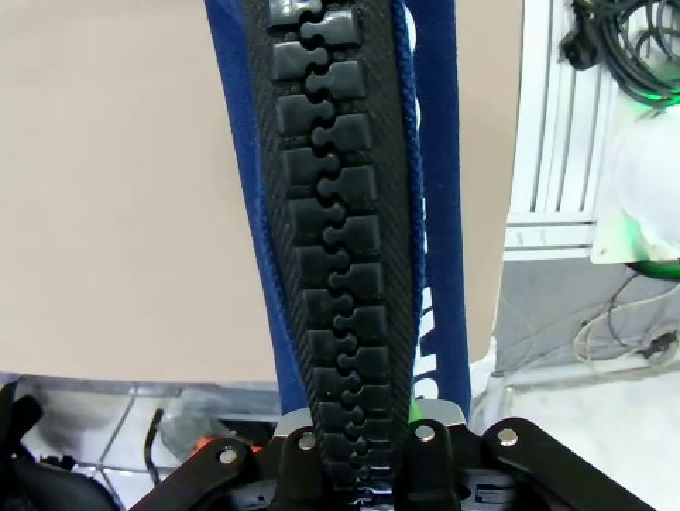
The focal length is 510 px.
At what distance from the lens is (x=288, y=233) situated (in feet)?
0.228

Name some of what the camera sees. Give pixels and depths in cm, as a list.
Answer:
- chunky black zip (315,168): 6.5 cm

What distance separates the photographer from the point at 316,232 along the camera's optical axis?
6.8 centimetres

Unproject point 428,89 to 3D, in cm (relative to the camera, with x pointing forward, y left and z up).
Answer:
(13.9, -2.5, 4.7)

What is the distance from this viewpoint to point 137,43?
0.314 m

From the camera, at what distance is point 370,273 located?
0.070 meters

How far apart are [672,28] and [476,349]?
1.280 ft

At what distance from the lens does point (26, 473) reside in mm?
1380

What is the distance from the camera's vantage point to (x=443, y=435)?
103mm

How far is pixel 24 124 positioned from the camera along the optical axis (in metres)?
0.336

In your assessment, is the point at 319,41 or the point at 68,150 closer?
the point at 319,41

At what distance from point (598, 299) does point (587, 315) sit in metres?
0.068

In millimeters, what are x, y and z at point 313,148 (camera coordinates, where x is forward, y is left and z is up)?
(64, 3, 13)

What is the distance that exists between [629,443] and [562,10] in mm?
1576

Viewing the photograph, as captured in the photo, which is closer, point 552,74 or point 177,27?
point 177,27

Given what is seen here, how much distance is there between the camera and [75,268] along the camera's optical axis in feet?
1.305

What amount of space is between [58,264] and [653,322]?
186.1cm

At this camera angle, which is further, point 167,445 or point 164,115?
point 167,445
